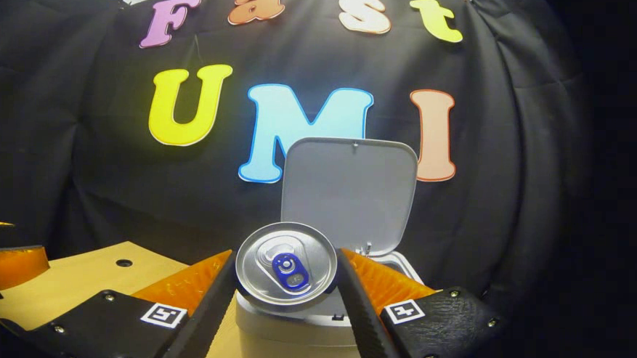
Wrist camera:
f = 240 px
how much further is point (x=272, y=77) than point (x=194, y=305) from the cam
Point (x=272, y=77) is farther by 50.0 cm.
I'm wondering how far point (x=407, y=49) is from point (x=273, y=134).
Estimated: 51.7 cm.
How far away from the viewer does point (x=273, y=134) sit?
Somewhere near 56.9 cm.
How far does point (x=94, y=176) lie from the point of view of this shot?
56.6 cm or so.
Range to point (x=427, y=83)?
Around 58.6 cm.
i need the depth for point (x=404, y=88)
I'd say 58.3 cm.
